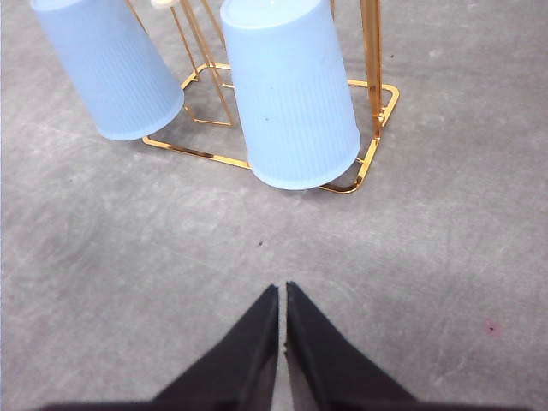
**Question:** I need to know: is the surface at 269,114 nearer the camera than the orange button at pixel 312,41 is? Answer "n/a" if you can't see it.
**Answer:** n/a

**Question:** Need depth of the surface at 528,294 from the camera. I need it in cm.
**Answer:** About 22.9 cm.

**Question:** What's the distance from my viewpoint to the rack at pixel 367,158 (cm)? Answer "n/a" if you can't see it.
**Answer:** About 31.1 cm.

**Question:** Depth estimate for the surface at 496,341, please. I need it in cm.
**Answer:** About 21.9 cm.

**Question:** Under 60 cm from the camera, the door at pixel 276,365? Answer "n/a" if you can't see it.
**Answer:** n/a

